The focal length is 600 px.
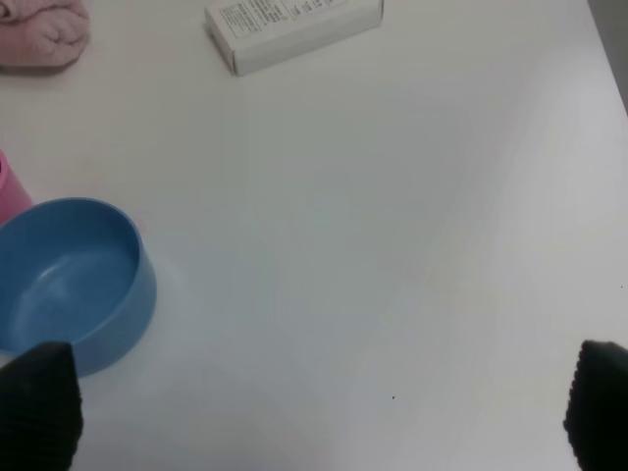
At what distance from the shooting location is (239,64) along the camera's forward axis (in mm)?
544

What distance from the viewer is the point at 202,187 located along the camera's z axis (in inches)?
18.82

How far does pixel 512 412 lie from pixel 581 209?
0.576 feet

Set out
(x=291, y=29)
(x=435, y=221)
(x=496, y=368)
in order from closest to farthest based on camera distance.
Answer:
(x=496, y=368), (x=435, y=221), (x=291, y=29)

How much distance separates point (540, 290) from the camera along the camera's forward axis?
0.417 metres

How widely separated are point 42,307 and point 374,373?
0.231m

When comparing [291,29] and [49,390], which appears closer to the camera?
[49,390]

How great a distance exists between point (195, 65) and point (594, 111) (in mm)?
359

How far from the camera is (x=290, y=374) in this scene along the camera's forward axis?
385 millimetres

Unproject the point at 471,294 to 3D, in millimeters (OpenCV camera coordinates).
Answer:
(108, 41, 416)

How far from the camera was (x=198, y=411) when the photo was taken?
372 millimetres

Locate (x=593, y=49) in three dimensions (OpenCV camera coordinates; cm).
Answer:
(25.9, -17.5, 56.5)

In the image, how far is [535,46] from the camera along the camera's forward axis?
57.0 cm

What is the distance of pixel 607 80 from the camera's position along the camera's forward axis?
53.9cm

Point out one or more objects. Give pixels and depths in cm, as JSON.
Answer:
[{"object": "blue bowl", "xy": [68, 280], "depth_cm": 42.7}]

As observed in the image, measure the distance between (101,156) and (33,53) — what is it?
12.3 cm

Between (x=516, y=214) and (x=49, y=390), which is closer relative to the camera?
(x=49, y=390)

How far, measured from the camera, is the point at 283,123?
1.702 ft
